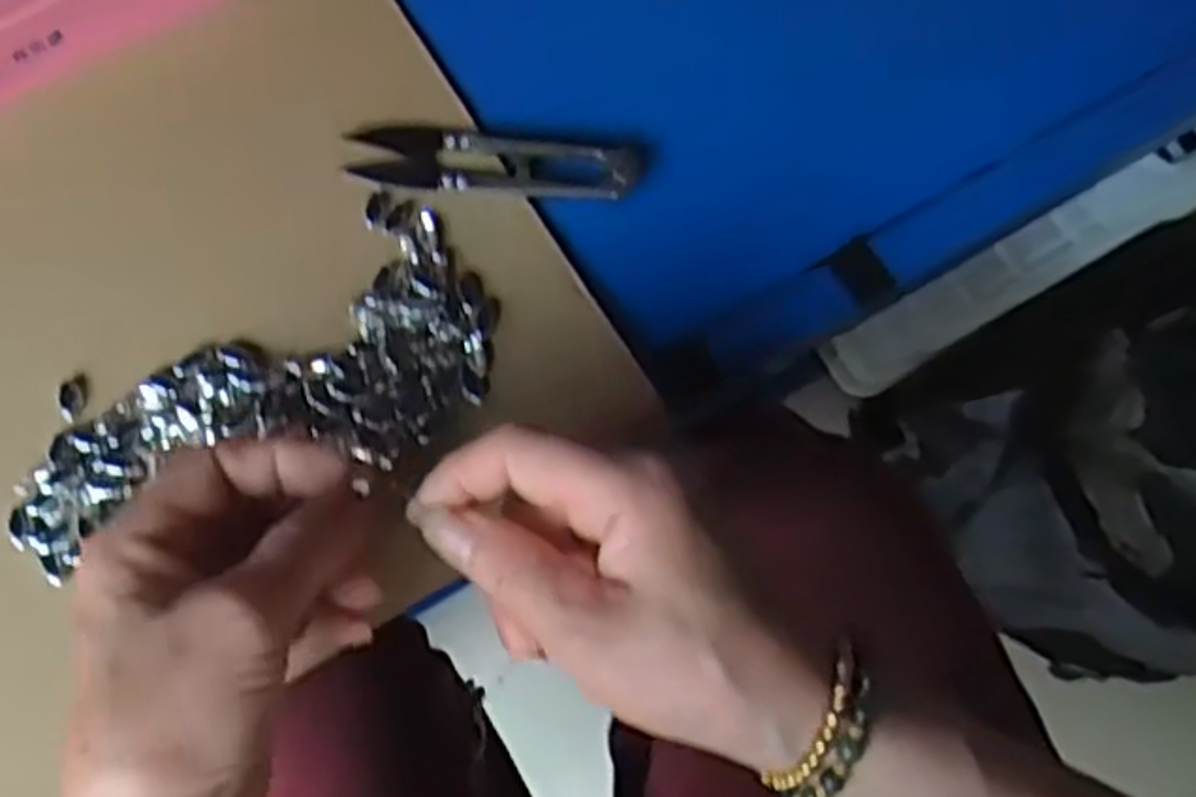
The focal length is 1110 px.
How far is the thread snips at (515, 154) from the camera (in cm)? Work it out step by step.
Edge pixels: (347, 139), (645, 158)
True size ≈ 10.6 cm
Apparent size = √((645 - 347)² + (158 - 139)²) = 299 px
Distance from the camera = focal length · true size / apparent size = 1110 · 10.6 / 299 = 39.4 cm
